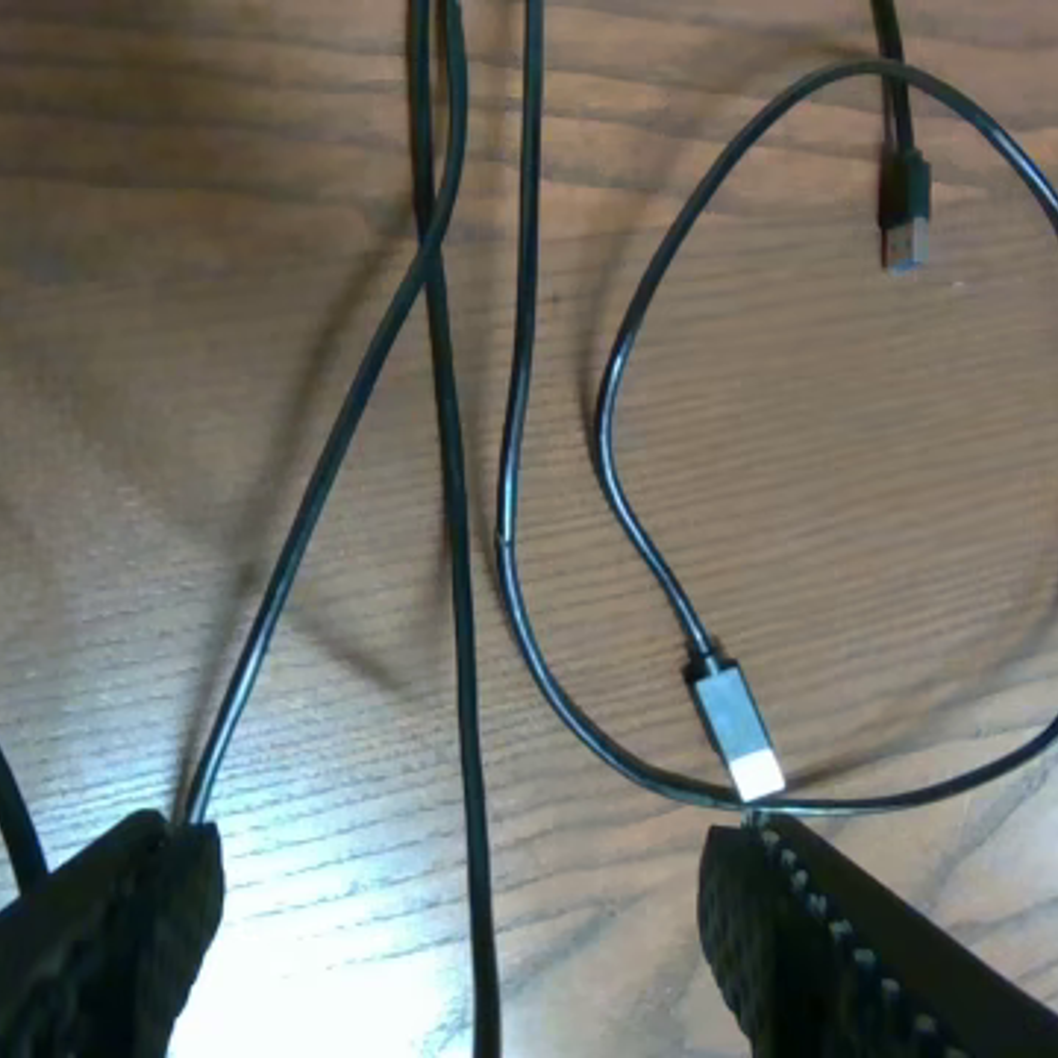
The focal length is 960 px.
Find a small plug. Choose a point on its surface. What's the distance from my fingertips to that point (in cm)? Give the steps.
Where the fingertips would meet: pixel (458, 869), depth ≈ 9.5 cm
Small plug: pixel (906, 180), depth ≈ 28.6 cm
Forward = object depth - fingertip depth = 28.6 - 9.5 = 19.1 cm
Right of the fingertips ≈ 13.3 cm
Down from the fingertips ≈ -14.0 cm
Total distance = √(forward² + right² + down²) = √(19.1² + 13.3² + (-14.0)²) = 27.2 cm
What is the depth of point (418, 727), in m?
0.239
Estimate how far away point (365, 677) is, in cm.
23.4
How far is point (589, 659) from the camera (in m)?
0.257
